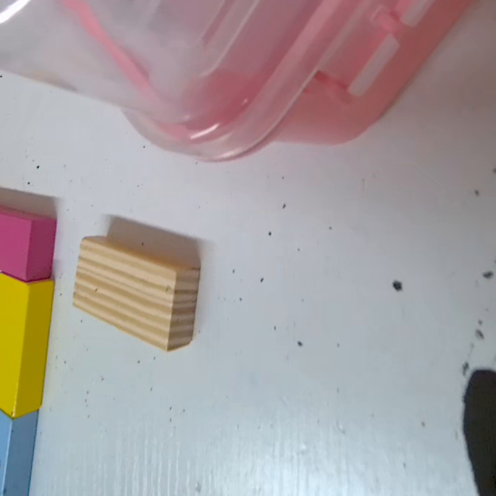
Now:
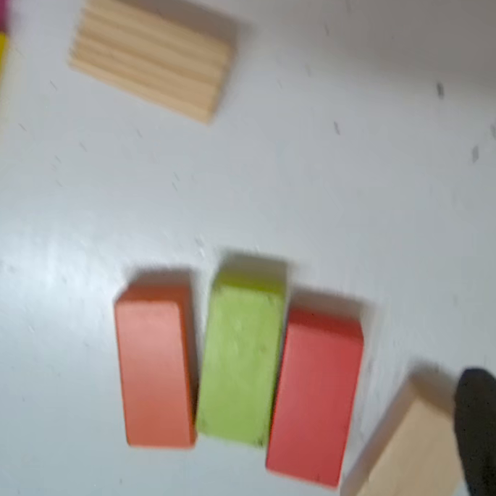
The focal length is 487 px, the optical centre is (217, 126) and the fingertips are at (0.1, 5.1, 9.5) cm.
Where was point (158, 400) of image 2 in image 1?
out of view
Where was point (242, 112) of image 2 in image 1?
[213, 335]
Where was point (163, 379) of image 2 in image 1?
out of view
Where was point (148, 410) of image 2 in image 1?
out of view
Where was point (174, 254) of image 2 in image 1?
out of view
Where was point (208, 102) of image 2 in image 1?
[167, 329]
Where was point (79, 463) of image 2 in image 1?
out of view
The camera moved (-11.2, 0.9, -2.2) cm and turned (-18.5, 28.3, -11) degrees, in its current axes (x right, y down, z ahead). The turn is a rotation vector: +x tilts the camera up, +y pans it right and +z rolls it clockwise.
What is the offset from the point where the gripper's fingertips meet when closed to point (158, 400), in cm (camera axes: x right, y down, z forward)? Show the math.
Match in image 1: out of view, so can't triangulate
Depth by eye ≈ 19.9 cm
Right of the camera ≈ -2.4 cm
Down from the camera ≈ 10.5 cm
Offset = (right, down, depth) - fingertips = (-2.4, 10.5, 19.9) - (0.1, 5.1, 9.5) = (-2.5, 5.4, 10.4) cm
Between the fingers? no
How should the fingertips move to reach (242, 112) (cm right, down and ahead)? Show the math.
Match in image 1: (213, 335)
Lens distortion: small
With the camera's turn undone = (213, 335) rotated by (18.5, -28.3, 11) degrees = (-69, 152)
Parallax in x = -69 - 242 = -311 px
Pixels from centre = -69 - 217 = -286 px
Depth = (focal length × move right - pixels from centre × move ahead) / parallax = (487 × (-11.2) - (-286) × (-2.2)) / (-311) = (-5454.4 - 629.2) / (-311) = -6083.6 / (-311) = 19.6 cm
Right of the camera = (x - centre x) × depth / focal length = (242 - 217) × 19.6 / 487 = 1.0 cm
Down from the camera = (y - centre y) × depth / focal length = (112 - 126) × 19.6 / 487 = -0.6 cm
Offset = (right, down, depth) - fingertips = (1.0, -0.6, 19.6) - (0.1, 5.1, 9.5) = (0.9, -5.7, 10.1) cm
Between the fingers? no
